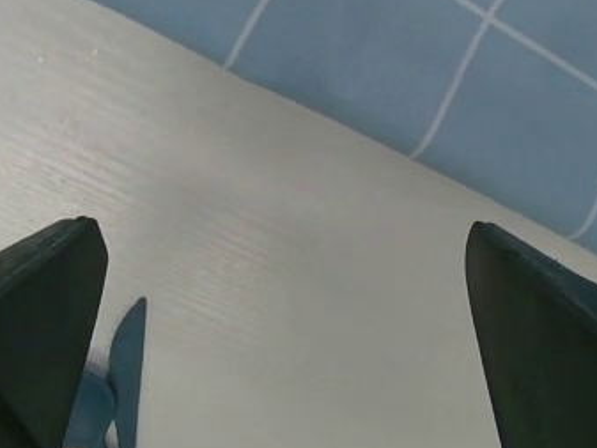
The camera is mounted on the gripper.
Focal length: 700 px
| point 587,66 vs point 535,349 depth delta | 17.3cm. |
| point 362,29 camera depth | 25.5cm. |
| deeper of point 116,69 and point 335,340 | Point 335,340. |
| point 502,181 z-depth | 28.5cm. |
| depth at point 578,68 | 27.9cm. |
